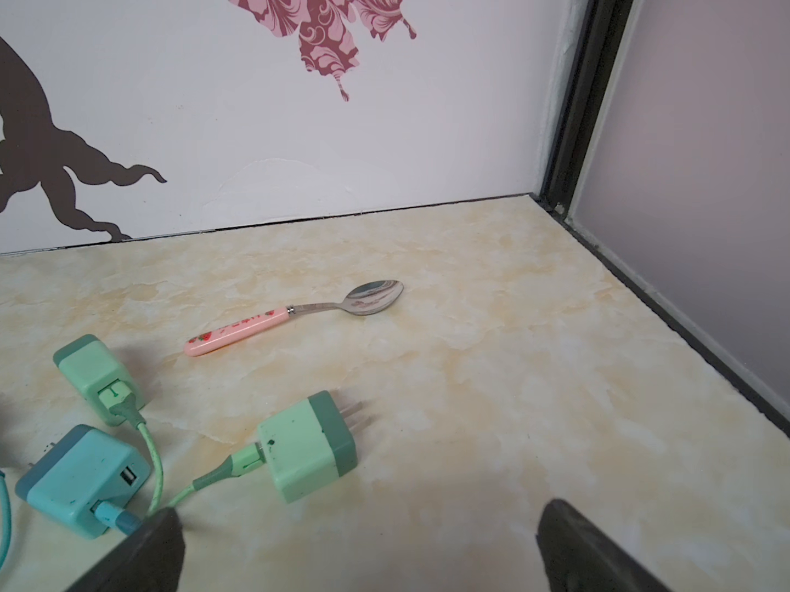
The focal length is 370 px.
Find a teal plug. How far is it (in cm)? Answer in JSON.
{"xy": [92, 469], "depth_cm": 19.3}
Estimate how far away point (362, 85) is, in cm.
41.8
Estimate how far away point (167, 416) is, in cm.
24.6
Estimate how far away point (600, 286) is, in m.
0.32
